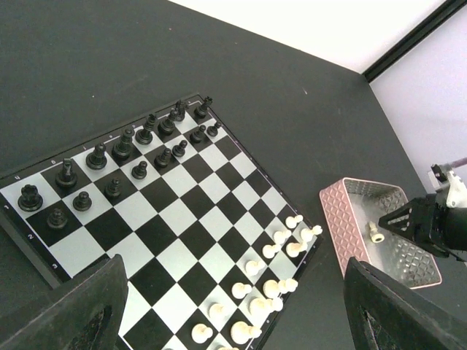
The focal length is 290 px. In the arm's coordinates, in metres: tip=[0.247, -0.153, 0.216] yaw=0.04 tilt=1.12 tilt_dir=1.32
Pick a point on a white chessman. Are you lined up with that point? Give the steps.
White chessman: pixel (242, 332)
Going straight down, the gripper lands at: (119, 328)
Gap right in the picture ≈ 0.113 m
Gap up in the picture ≈ 0.003 m
Picture right, in the arm's axes = (cos(yaw), sin(yaw)) = (cos(0.04), sin(0.04)) = (0.999, 0.040)
Picture up, in the arm's axes = (-sin(yaw), cos(yaw)) = (-0.040, 0.999)
Move = gap right × picture right + gap up × picture up = 0.113 × (0.999, 0.040) + 0.003 × (-0.040, 0.999) = (0.113, 0.008) m
New position = tip + move = (0.247, -0.153) + (0.113, 0.008) = (0.360, -0.145) m
Length of the move = √(0.113² + 0.008²) = 0.113 m
Lined up (within 0.02 m)? 0.113 ≥ 0.02, so no
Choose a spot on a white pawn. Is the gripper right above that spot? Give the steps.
White pawn: pixel (241, 289)
Going straight down, the gripper lands at: (119, 328)
Gap right in the picture ≈ 0.112 m
Gap up in the picture ≈ 0.043 m
Picture right, in the arm's axes = (cos(yaw), sin(yaw)) = (cos(0.04), sin(0.04)) = (0.999, 0.040)
Picture up, in the arm's axes = (-sin(yaw), cos(yaw)) = (-0.040, 0.999)
Move = gap right × picture right + gap up × picture up = 0.112 × (0.999, 0.040) + 0.043 × (-0.040, 0.999) = (0.110, 0.047) m
New position = tip + move = (0.247, -0.153) + (0.110, 0.047) = (0.357, -0.106) m
Length of the move = √(0.110² + 0.047²) = 0.120 m
Lined up (within 0.02 m)? 0.120 ≥ 0.02, so no
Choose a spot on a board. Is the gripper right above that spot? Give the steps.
Board: pixel (185, 226)
Going straight down, the gripper lands at: (119, 328)
Gap right in the picture ≈ 0.047 m
Gap up in the picture ≈ 0.102 m
Picture right, in the arm's axes = (cos(yaw), sin(yaw)) = (cos(0.04), sin(0.04)) = (0.999, 0.040)
Picture up, in the arm's axes = (-sin(yaw), cos(yaw)) = (-0.040, 0.999)
Move = gap right × picture right + gap up × picture up = 0.047 × (0.999, 0.040) + 0.102 × (-0.040, 0.999) = (0.043, 0.104) m
New position = tip + move = (0.247, -0.153) + (0.043, 0.104) = (0.290, -0.049) m
Length of the move = √(0.043² + 0.104²) = 0.113 m
Lined up (within 0.02 m)? 0.113 ≥ 0.02, so no
